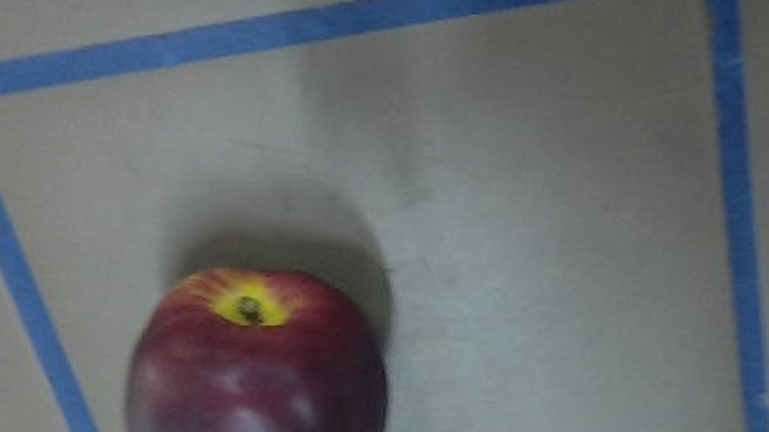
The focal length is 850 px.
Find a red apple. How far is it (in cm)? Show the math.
Location: (254, 388)
Edge pixels: (125, 409), (382, 422)
Apparent size = sqrt((382 - 125)^2 + (422 - 409)^2) = 257 px
True size: about 7.3 cm
Distance = focal length * true size / apparent size = 850 * 7.3 / 257 = 24.1 cm
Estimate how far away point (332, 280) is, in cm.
27.0
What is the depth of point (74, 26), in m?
0.240
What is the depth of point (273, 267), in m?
0.267
